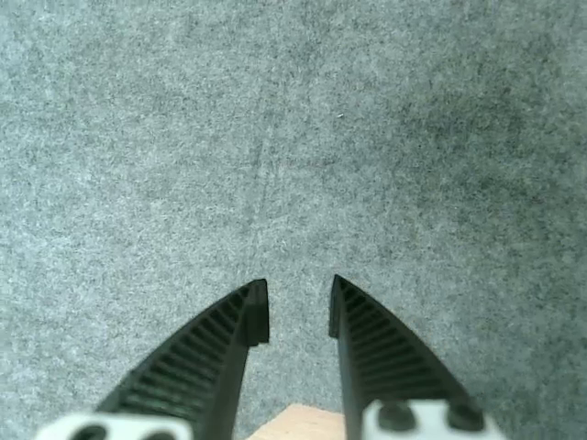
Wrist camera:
The point at x=393, y=177 is at a depth of 223 millimeters.
A string stretched from the point at x=189, y=191 to the point at x=70, y=90 would measure 79 millimeters.
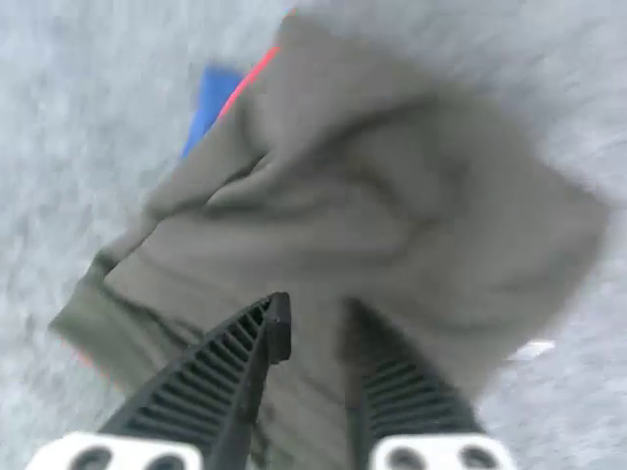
The point at x=362, y=38 is at a depth of 229 millimeters.
A string stretched from the point at x=126, y=235 to the point at x=362, y=38 would measure 159 millimeters.
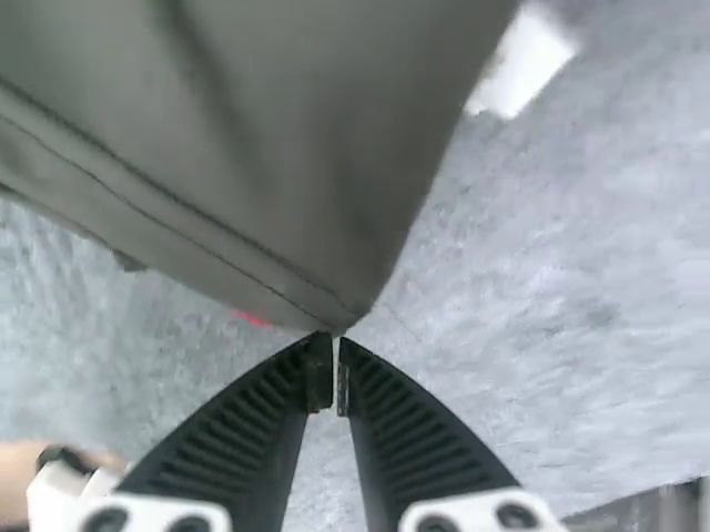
The point at x=688, y=437 is at a depth of 240 millimeters.
A string stretched from the point at x=618, y=137 to the point at x=688, y=437 would measure 156 millimeters.
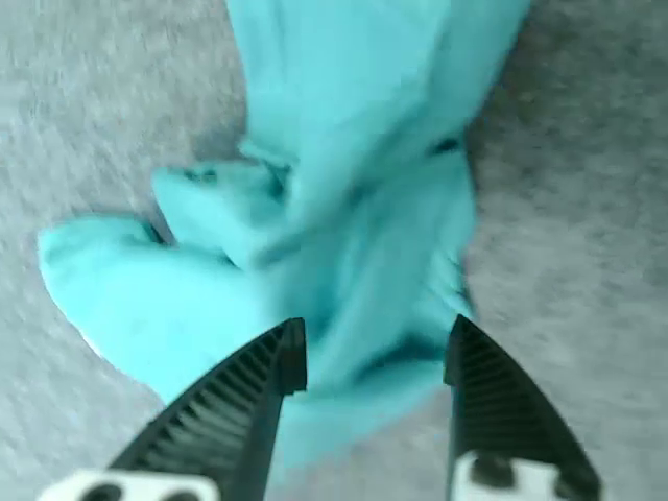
The point at x=292, y=284 is at a depth of 202 millimeters.
A string stretched from the point at x=499, y=244 to the point at x=292, y=284 would measure 91 millimeters.
